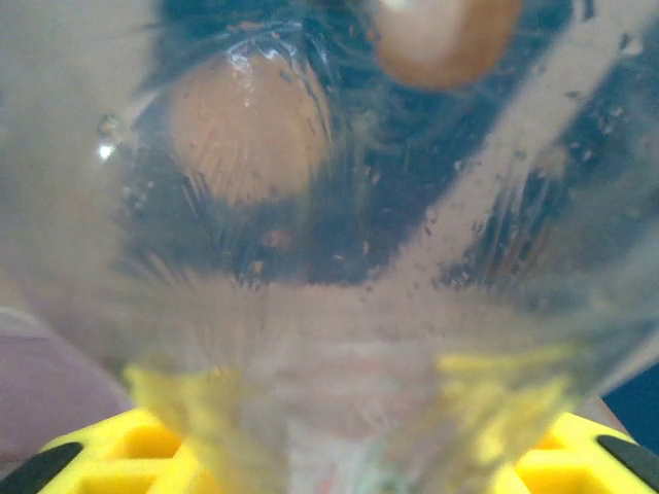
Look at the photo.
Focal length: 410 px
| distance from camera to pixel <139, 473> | 6 cm |
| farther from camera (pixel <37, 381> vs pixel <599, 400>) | pixel <599, 400> |
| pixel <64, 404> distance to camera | 27 cm |
